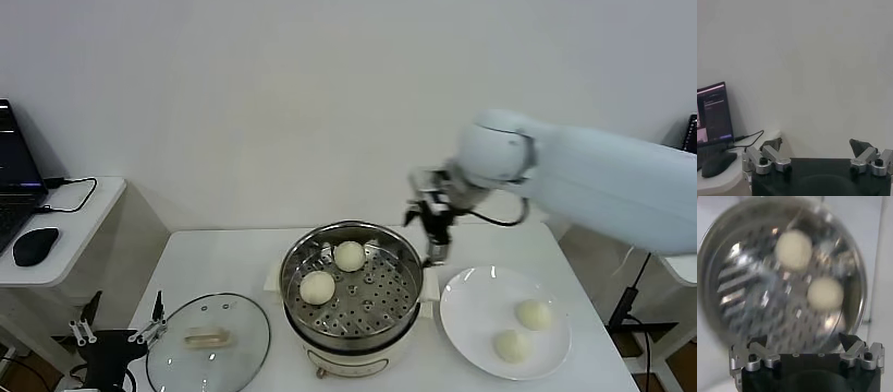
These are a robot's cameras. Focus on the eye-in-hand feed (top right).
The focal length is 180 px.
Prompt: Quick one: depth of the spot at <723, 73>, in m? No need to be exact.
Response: 0.77 metres

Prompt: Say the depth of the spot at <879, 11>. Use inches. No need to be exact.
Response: 23 inches

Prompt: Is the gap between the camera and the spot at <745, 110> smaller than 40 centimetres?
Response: no

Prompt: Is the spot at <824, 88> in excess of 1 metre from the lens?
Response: no

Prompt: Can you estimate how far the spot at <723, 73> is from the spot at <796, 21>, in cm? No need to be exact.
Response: 38 centimetres

